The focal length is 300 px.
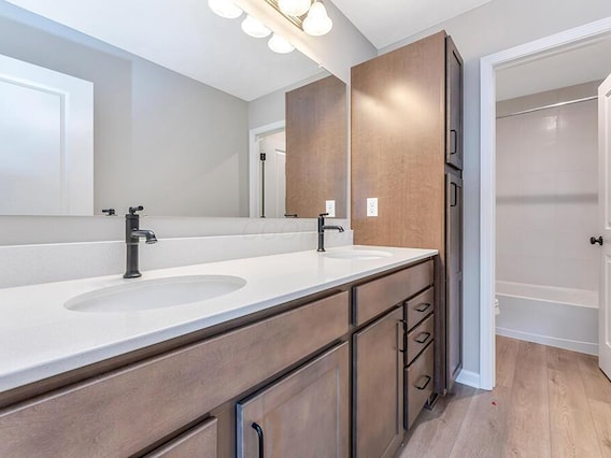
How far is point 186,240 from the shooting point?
1.10 m

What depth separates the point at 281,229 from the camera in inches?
61.0

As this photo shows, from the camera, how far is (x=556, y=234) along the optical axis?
2.89 metres

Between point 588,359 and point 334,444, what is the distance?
2342 mm

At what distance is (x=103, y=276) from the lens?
0.88 meters

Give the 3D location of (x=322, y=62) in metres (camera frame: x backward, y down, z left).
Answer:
(-1.77, -0.98, -0.10)

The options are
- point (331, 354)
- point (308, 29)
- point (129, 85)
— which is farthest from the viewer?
point (308, 29)

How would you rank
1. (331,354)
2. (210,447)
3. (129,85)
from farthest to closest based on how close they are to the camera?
1. (129,85)
2. (331,354)
3. (210,447)

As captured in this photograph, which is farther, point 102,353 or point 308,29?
point 308,29

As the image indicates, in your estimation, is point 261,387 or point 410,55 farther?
point 410,55

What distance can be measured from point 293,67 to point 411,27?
999 millimetres

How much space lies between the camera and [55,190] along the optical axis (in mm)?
838

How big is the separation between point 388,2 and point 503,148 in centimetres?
221

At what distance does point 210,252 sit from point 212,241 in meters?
0.04

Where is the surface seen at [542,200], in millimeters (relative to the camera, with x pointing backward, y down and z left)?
(-2968, -284, -2373)

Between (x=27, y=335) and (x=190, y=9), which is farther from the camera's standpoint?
(x=190, y=9)

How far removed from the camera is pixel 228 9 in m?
1.25

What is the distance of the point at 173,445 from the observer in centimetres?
46

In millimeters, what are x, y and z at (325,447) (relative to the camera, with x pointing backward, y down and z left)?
(-799, 585, -53)

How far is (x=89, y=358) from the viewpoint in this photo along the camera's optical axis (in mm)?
391

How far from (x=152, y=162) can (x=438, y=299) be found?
4.85 ft

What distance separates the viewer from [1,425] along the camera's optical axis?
33 centimetres

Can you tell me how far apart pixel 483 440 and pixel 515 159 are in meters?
2.82
